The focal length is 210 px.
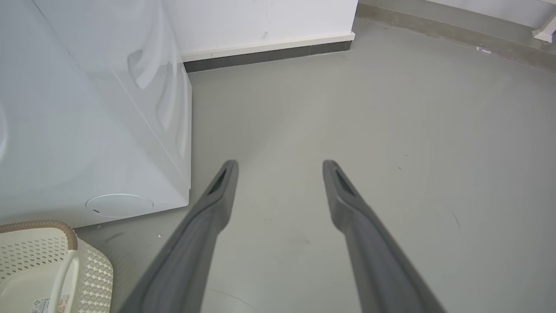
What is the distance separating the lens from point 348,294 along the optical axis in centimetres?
40.1

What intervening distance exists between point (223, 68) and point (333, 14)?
47.3 cm

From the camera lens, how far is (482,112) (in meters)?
0.691

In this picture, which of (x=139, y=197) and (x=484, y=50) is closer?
(x=139, y=197)

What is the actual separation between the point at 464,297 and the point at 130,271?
662 mm

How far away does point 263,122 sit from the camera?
0.678 m

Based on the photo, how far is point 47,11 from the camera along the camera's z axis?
17.1 centimetres

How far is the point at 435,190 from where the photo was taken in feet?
1.727

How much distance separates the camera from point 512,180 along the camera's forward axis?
21.06 inches

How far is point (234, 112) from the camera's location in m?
0.710

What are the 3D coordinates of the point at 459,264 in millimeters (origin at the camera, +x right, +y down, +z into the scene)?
(377, 230, 424)

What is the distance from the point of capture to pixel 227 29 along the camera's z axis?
2.502 ft

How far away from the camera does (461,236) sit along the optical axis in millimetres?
456

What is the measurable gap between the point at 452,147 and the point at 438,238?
297mm

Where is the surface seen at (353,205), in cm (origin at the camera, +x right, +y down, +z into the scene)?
(3.0, 2.0, 8.3)

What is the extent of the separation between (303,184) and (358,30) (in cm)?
91.0

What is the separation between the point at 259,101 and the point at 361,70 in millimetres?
431

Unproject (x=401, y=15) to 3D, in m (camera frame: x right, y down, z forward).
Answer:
(0.631, -0.690, 1.058)

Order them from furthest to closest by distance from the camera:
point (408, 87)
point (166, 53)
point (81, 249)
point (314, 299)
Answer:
point (408, 87) > point (166, 53) > point (314, 299) > point (81, 249)

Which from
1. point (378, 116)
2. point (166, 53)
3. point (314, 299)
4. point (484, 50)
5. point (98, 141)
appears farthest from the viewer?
point (484, 50)

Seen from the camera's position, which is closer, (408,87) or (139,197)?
(139,197)

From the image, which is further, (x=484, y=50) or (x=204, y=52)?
(x=484, y=50)

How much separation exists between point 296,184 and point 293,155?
3.52 inches
